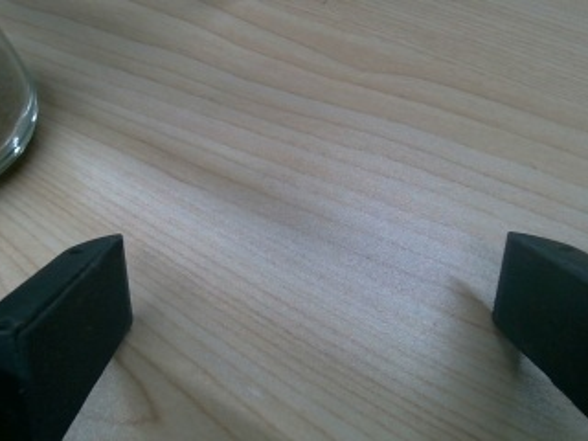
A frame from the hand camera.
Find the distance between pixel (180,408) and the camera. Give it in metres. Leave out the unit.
0.087
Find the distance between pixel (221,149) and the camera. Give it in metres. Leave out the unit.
0.120
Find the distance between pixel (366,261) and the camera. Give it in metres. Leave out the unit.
0.105
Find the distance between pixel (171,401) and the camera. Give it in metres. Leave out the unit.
0.087
